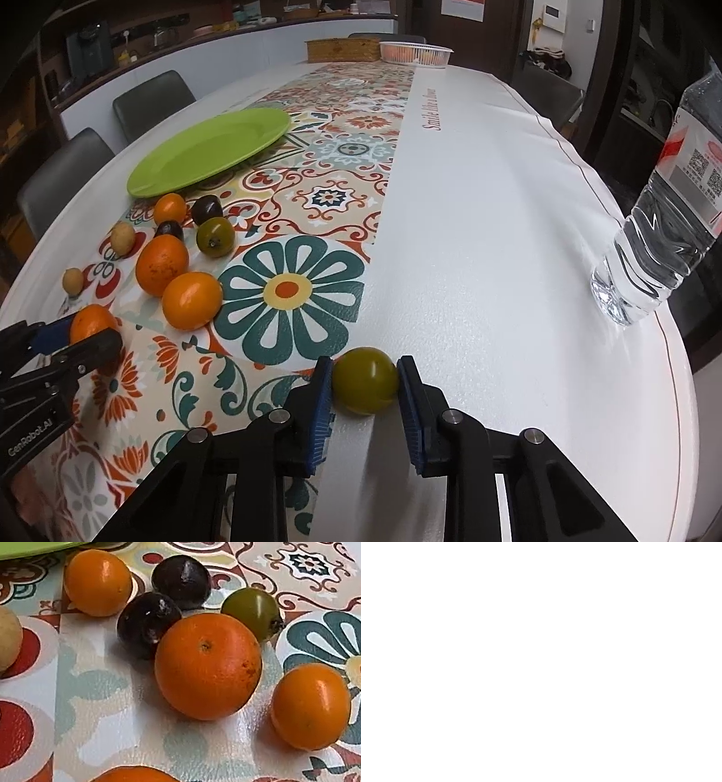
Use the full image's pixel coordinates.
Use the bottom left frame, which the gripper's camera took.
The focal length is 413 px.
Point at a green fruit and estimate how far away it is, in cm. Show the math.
Location: (251, 610)
Edge pixels: (232, 593), (279, 628)
Size in pixels = sqrt((279 - 232)^2 + (628 - 593)^2) = 59 px
Real size: about 2.6 cm
Depth = focal length * real size / size in pixels = 413 * 2.6 / 59 = 18.2 cm
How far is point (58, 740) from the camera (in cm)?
15.5
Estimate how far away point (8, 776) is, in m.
0.145
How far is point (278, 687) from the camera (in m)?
0.150
